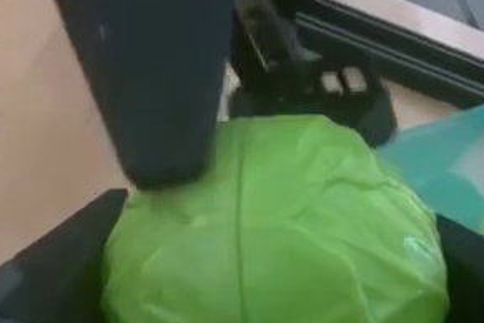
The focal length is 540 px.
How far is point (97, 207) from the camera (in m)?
0.092
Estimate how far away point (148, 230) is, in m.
0.076
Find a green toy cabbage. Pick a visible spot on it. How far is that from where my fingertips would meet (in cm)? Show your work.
Where the fingertips would meet: at (240, 221), depth ≈ 10.9 cm
Green toy cabbage: at (276, 298), depth ≈ 6.7 cm
Ahead = object depth − fingertip depth = 6.7 − 10.9 = -4.2 cm
Right of the fingertips ≈ 0.0 cm
Down from the fingertips ≈ 0.3 cm
Total distance = √(ahead² + right² + down²) = √((-4.2)² + 0.0² + 0.3²) = 4.2 cm
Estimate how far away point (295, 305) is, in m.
0.067
